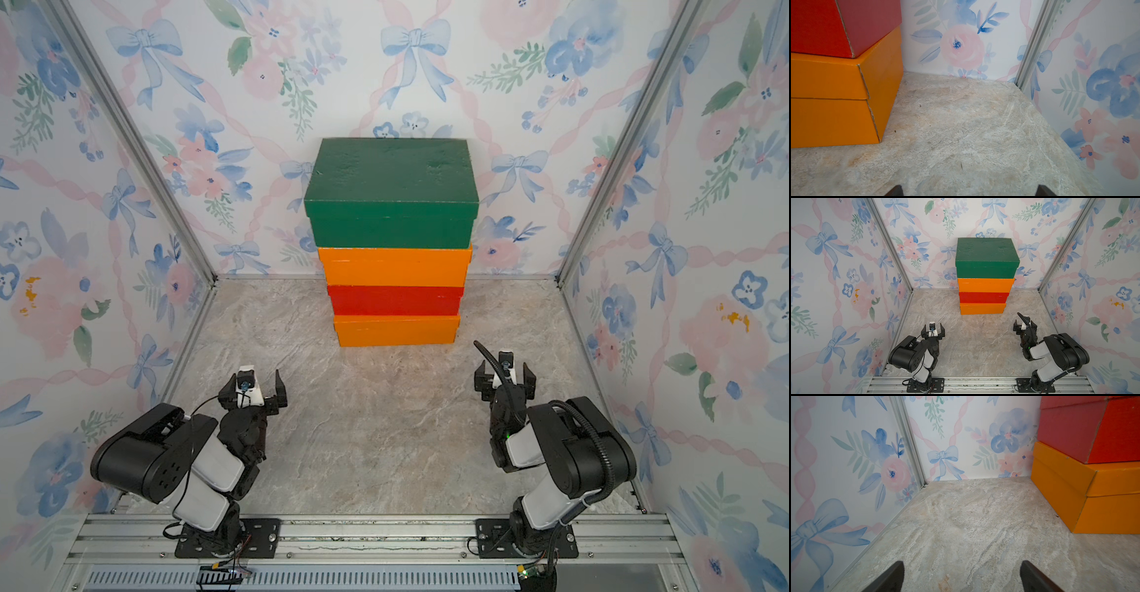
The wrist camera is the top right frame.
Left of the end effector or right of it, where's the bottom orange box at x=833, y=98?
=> Left, no doubt.
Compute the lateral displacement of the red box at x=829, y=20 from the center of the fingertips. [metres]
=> 0.131 metres left to line up with the red box at x=829, y=20.
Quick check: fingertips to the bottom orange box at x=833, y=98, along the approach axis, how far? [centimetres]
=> 8.3 centimetres or so.
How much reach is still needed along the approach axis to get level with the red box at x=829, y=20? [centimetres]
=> Estimated 8.3 centimetres.
